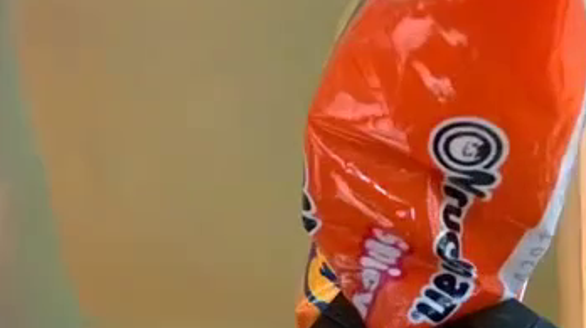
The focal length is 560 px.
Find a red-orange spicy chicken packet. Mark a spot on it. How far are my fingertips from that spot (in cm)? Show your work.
Where the fingertips would meet: pixel (429, 284), depth ≈ 10.9 cm
Red-orange spicy chicken packet: pixel (452, 101), depth ≈ 7.2 cm
Ahead = object depth - fingertip depth = 7.2 - 10.9 = -3.7 cm
Right of the fingertips ≈ -0.1 cm
Down from the fingertips ≈ -3.0 cm
Distance = √(ahead² + right² + down²) = √((-3.7)² + (-0.1)² + (-3.0)²) = 4.8 cm
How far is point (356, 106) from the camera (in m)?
0.08
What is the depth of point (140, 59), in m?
0.24
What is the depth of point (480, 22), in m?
0.07
